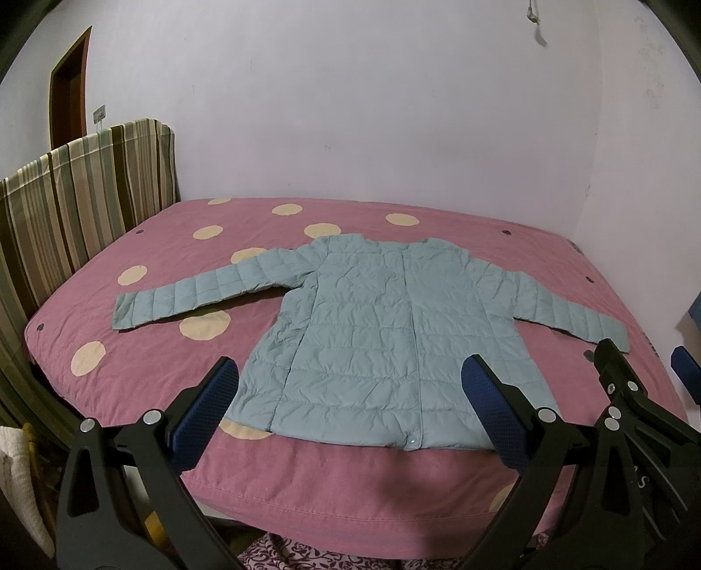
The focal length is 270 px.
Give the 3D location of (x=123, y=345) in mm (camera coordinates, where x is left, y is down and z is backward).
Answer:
(434, 117, -372)

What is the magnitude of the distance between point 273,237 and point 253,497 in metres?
0.66

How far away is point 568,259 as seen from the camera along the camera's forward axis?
0.71m

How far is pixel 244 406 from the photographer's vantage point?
30.4 cm

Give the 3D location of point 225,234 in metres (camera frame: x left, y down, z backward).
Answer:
(0.391, -0.158, -0.769)

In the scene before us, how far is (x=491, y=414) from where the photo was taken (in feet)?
0.26

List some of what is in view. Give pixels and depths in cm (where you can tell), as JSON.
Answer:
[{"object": "striped headboard", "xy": [78, 210]}, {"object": "pink cover", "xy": [359, 486], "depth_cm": 24.0}, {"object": "pale teal quilted jacket", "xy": [372, 325], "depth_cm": 44.1}, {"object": "floral fabric", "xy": [306, 555]}]

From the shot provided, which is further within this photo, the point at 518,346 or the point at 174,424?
the point at 518,346

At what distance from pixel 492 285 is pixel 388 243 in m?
0.28

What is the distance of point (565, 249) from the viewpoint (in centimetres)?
77.3

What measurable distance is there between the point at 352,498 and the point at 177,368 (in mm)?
324

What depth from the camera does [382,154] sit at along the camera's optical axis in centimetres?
88.0

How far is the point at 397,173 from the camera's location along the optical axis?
91.2 centimetres

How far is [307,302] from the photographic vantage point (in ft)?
1.58

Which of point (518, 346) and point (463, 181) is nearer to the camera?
point (518, 346)

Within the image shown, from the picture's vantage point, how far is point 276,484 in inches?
9.26

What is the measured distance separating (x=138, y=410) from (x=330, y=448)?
0.29 metres
